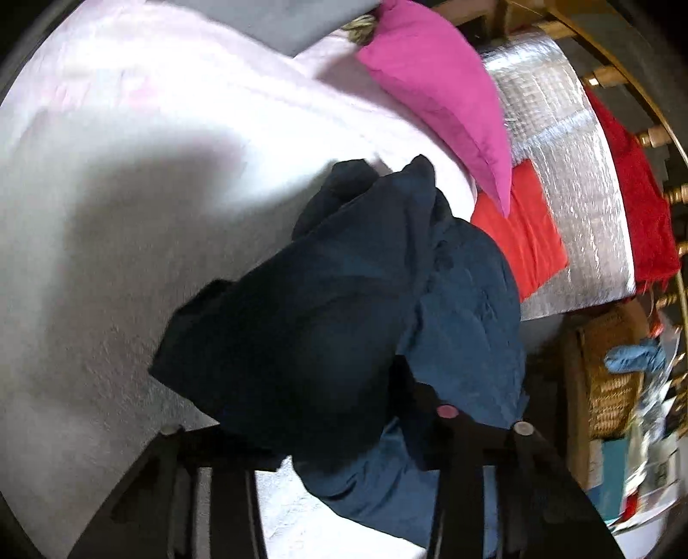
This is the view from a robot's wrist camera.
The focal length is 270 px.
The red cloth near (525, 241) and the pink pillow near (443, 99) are 600mm apart.
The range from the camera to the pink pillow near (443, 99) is 292mm.
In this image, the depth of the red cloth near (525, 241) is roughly 691mm.
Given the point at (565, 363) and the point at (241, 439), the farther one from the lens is the point at (565, 363).
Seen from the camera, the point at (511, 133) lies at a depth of 638mm.
